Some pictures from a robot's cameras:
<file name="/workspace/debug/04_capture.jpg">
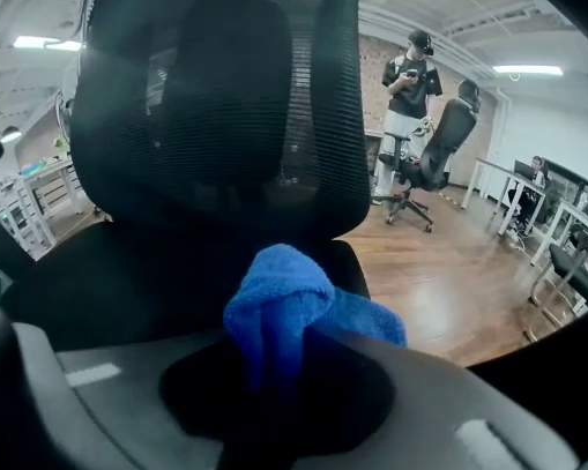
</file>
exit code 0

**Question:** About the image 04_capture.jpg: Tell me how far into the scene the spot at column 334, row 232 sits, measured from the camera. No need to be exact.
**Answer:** Roughly 0.23 meters.

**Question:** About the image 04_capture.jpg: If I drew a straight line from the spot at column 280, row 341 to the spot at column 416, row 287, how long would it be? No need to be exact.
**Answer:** Roughly 1.09 meters.

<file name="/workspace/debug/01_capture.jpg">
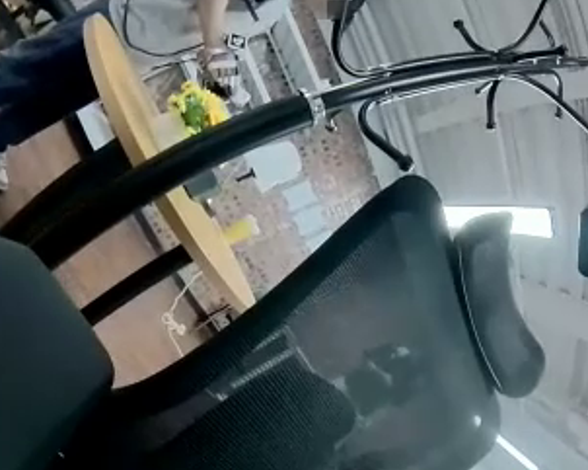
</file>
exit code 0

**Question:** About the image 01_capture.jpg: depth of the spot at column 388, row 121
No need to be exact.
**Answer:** Maybe 2.67 meters.

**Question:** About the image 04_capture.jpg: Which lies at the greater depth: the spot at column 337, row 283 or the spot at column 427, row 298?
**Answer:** The spot at column 427, row 298 is further away.

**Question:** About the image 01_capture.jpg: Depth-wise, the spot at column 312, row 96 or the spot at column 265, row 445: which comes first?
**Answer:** The spot at column 265, row 445 is closest.

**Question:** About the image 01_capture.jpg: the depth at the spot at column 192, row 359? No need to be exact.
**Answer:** Depth: 0.24 meters.

